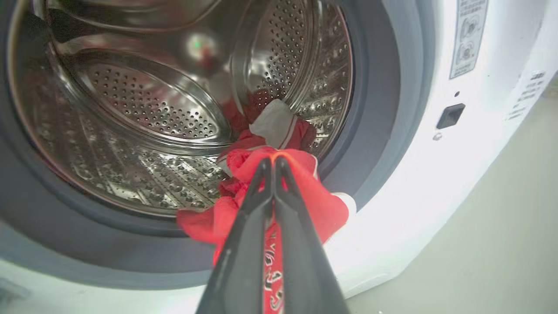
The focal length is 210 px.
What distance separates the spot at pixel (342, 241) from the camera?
28.1 centimeters
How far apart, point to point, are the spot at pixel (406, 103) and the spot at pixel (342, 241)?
19.5 centimeters
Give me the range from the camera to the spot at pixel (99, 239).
18.6 centimeters
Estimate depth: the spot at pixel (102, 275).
18.5 centimeters
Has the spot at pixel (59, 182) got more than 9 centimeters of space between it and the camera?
Yes
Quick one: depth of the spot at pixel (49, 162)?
17.5 centimeters
